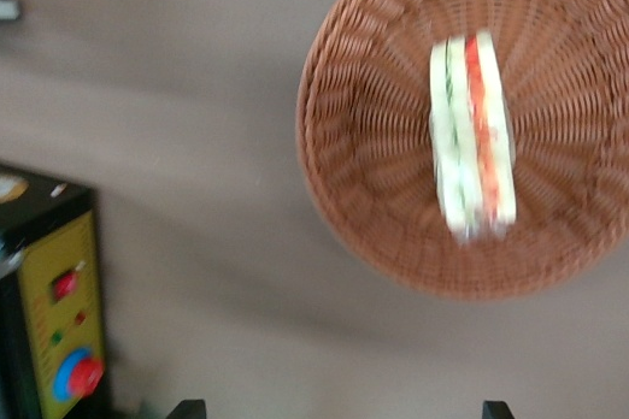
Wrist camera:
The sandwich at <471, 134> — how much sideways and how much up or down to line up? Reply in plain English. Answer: 7.5 centimetres to the right and 11.0 centimetres up to line up with the sandwich at <471, 134>.
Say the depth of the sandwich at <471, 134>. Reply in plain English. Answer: Roughly 32.7 centimetres.
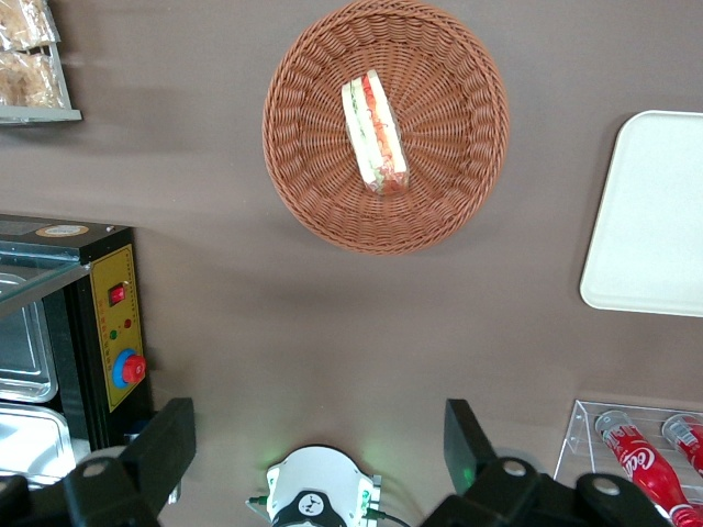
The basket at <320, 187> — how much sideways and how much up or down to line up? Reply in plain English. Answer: 3.2 centimetres to the left and 9.3 centimetres up to line up with the basket at <320, 187>.
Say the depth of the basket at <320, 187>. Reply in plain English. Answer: Roughly 57.4 centimetres.
